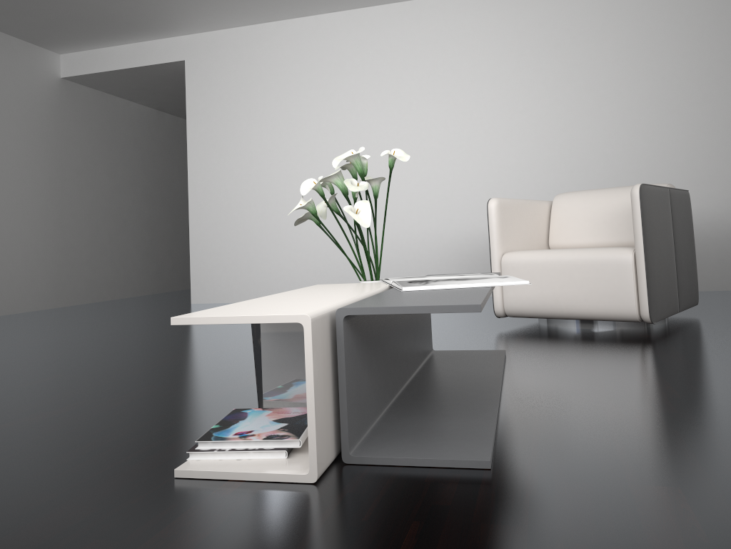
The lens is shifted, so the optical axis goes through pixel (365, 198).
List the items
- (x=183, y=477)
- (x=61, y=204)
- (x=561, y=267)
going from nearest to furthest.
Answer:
(x=183, y=477) → (x=561, y=267) → (x=61, y=204)

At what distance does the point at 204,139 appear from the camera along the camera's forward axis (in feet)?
19.0

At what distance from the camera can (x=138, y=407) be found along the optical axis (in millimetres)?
1847

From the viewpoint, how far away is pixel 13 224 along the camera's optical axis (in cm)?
560

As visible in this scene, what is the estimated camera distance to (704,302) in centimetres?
389

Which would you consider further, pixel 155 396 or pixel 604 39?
pixel 604 39

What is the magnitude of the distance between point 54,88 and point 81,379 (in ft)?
15.3

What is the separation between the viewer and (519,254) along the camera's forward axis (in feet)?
10.2

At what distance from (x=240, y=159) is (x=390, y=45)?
1.67 m

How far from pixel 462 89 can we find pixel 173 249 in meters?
4.56

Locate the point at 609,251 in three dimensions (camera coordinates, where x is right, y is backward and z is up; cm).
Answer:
(109, -282, -23)

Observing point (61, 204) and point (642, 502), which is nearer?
point (642, 502)

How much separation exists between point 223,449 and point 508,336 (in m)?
1.85

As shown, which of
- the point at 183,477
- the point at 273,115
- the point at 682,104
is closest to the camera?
the point at 183,477

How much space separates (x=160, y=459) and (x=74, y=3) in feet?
15.3

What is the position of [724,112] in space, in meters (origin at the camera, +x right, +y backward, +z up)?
(2.64, -4.62, 0.63)

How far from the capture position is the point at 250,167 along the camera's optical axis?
564cm

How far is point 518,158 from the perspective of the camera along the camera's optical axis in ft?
16.4

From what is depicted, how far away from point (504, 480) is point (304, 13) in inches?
194

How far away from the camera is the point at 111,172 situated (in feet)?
22.7

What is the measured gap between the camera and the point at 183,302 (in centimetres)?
601

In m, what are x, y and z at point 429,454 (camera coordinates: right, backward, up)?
(0.13, -1.26, -0.51)

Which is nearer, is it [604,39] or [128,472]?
[128,472]
